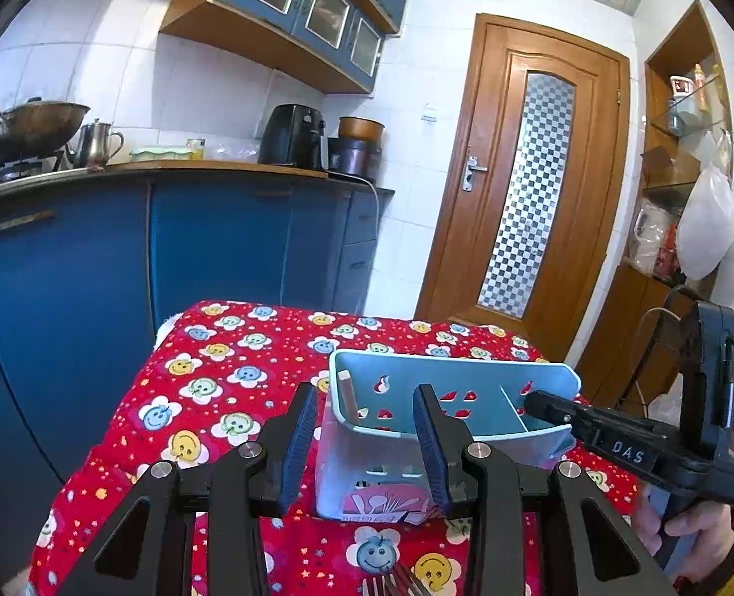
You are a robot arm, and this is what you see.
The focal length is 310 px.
How distant is the spot at pixel (352,224) from the light blue divided utensil organizer seen at (475,384)? Use feet. Format: JSON
Answer:
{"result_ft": 3.8}
Which is the closer of the two, the light blue divided utensil organizer seen at (475,384) or the wooden door seen at (525,180)? Format: JSON
Answer:
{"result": "light blue divided utensil organizer"}
Please report the distance between the lens and the red flowered tablecloth seen at (216,369). Use feet. Format: JSON
Answer:
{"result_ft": 1.0}
Is the spot at pixel (219,258) more remote from the camera than the spot at pixel (352,224)? Format: JSON
Answer:
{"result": false}
Looking at this photo, what's the depth of the spot at pixel (443,318)? Use feet. Format: JSON
Answer:
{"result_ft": 5.3}
How long would a straight line from the wooden door seen at (525,180) to the spot at pixel (441,435) be? Use feet. Format: JSON
Answer:
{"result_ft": 5.0}
The spot at pixel (441,435) vs the spot at pixel (544,165), which is nearer the lens? Format: JSON
Answer:
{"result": "spot at pixel (441,435)"}
Depth of the spot at pixel (458,239) from the viewer? Use feet. Format: JSON
Answer:
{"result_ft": 4.8}
